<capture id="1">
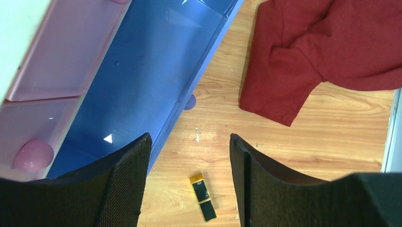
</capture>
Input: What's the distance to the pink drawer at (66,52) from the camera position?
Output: 10.9 cm
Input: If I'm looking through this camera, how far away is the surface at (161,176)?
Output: 33.7 cm
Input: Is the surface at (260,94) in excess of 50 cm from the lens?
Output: no
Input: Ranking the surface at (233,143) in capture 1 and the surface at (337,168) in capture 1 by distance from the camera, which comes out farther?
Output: the surface at (337,168) in capture 1
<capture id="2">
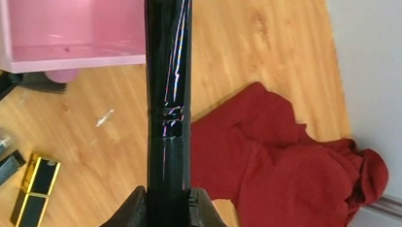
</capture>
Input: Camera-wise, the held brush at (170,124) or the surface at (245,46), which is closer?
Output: the held brush at (170,124)
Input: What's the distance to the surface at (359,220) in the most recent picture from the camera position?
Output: 80.3 cm
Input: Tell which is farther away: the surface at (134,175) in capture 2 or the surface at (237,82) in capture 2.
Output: the surface at (237,82) in capture 2
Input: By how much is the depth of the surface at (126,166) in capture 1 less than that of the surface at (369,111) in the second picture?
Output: 63.0 cm
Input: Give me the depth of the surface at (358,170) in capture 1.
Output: 39.4 cm
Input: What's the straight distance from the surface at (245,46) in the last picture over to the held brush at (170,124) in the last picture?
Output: 46.2 cm
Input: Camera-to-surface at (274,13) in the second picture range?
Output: 59.8 cm
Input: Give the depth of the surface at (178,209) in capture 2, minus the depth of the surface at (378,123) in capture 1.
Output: -26.4 cm
